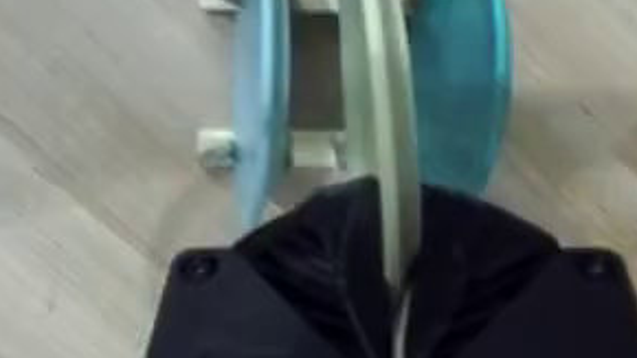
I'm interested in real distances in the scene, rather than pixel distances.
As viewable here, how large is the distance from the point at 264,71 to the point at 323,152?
11.2 cm

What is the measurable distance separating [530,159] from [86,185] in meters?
0.204

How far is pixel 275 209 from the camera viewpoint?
373 mm

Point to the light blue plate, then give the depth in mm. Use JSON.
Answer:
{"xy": [260, 49], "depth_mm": 248}

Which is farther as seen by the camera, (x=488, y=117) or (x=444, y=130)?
(x=444, y=130)

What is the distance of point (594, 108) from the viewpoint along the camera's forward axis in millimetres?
366

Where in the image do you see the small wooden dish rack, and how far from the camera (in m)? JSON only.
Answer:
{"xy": [317, 71], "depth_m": 0.365}

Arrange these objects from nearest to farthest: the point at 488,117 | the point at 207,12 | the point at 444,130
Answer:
the point at 488,117 < the point at 444,130 < the point at 207,12

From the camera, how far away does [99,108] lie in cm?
36.9

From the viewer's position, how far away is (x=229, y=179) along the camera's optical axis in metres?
0.372

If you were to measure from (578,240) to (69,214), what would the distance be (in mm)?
236

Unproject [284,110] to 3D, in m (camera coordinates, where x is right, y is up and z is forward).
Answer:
(-0.010, 0.021, 0.253)

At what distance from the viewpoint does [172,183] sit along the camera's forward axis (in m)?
0.373

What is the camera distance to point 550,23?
1.185 ft

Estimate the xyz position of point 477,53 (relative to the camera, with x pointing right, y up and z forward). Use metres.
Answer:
(0.054, 0.043, 0.268)

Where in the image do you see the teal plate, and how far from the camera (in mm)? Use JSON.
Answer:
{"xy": [462, 23], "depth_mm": 286}

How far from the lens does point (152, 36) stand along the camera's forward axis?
14.34 inches

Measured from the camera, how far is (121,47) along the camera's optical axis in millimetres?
365

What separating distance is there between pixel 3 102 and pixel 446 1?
0.203m
